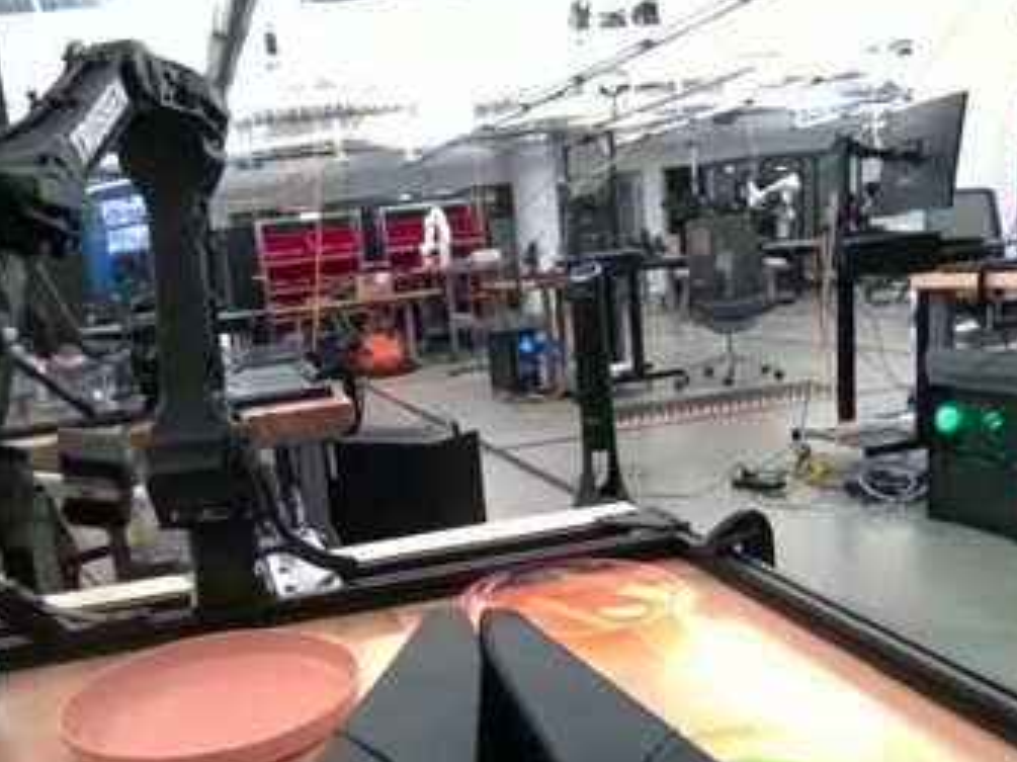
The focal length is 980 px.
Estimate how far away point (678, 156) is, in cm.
513.1
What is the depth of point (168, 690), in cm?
67.6
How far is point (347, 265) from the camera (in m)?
4.969
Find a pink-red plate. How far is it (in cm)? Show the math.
Position in the image: (229, 702)
Edges: (65, 737), (357, 679)
Size in the image = sqrt((357 - 65)^2 + (737 - 679)^2) = 298 px
Real size: about 18.8 cm
Depth = focal length * real size / size in the image = 980 * 18.8 / 298 = 61.8 cm
